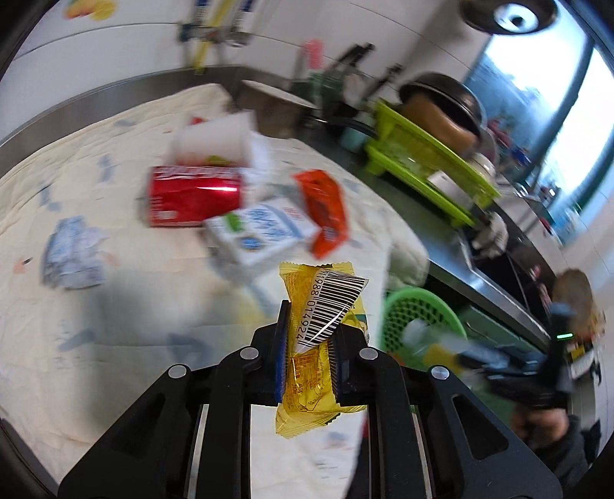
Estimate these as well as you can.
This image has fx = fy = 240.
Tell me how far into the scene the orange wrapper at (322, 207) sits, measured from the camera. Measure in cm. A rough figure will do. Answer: 27 cm.
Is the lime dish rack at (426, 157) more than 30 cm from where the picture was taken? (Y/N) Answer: Y.
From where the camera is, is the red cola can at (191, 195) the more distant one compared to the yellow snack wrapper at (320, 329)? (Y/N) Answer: Y.
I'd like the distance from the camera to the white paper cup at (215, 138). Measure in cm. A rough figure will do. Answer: 22 cm.
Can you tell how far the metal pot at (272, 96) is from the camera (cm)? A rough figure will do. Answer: 40 cm.
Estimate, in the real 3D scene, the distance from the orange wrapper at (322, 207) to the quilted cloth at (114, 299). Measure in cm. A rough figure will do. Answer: 24 cm.
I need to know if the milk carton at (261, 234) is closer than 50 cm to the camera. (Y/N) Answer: Y.
